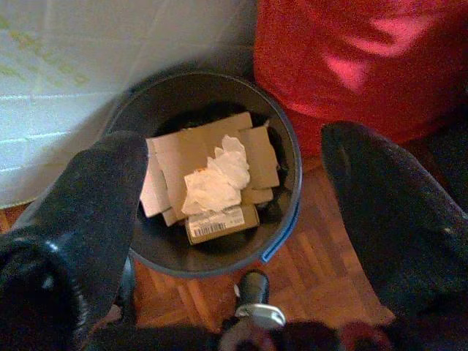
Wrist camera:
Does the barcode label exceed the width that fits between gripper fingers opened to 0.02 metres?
Yes
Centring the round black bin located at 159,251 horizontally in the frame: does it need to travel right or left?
Right
